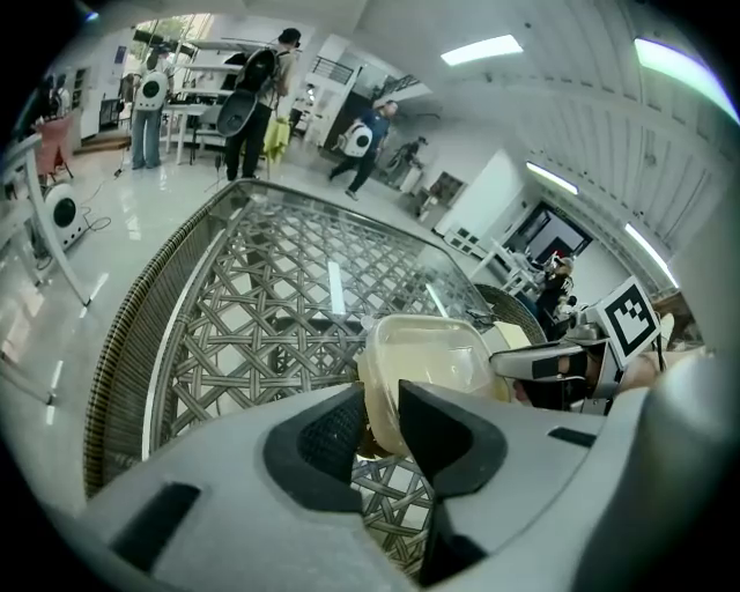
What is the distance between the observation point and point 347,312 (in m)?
0.204

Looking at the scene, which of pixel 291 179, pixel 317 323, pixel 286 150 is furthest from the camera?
pixel 286 150

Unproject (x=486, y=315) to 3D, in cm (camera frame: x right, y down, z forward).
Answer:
(25.7, 4.3, 37.1)

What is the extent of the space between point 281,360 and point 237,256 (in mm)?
135

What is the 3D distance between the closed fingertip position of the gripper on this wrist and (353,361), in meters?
0.066

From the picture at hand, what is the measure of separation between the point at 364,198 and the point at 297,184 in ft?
4.185

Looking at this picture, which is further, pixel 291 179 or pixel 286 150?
pixel 286 150

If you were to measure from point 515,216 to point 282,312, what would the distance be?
5602 mm

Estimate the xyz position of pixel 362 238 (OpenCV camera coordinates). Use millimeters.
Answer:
(-29, -118, 346)

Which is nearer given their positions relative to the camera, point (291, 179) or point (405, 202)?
point (291, 179)

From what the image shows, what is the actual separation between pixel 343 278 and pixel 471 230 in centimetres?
442.9

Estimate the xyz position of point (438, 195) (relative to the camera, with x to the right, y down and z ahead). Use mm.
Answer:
(1369, -2224, 3427)

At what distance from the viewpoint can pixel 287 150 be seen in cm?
240.9

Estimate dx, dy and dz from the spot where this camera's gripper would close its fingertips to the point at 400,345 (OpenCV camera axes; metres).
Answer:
(0.013, -0.010, 0.041)

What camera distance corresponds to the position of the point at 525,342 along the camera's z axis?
28.5 cm

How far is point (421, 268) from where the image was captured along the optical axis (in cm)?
38.8

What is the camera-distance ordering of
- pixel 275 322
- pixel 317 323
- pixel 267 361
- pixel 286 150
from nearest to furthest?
1. pixel 267 361
2. pixel 275 322
3. pixel 317 323
4. pixel 286 150

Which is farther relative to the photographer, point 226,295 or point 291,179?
point 291,179

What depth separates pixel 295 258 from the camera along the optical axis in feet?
0.713

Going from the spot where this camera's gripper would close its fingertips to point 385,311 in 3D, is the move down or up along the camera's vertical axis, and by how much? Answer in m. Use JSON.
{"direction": "up", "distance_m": 0.033}

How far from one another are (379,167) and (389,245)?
5.157m

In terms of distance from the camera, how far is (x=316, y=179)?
2.449 m

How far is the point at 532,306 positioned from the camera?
159.4 cm

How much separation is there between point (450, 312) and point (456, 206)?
145.97 inches

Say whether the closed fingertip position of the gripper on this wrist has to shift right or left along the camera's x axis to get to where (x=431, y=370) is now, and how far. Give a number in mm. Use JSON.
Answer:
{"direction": "right", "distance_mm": 45}

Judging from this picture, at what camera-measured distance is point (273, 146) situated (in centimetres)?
141.6

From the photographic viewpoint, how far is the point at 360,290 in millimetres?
239
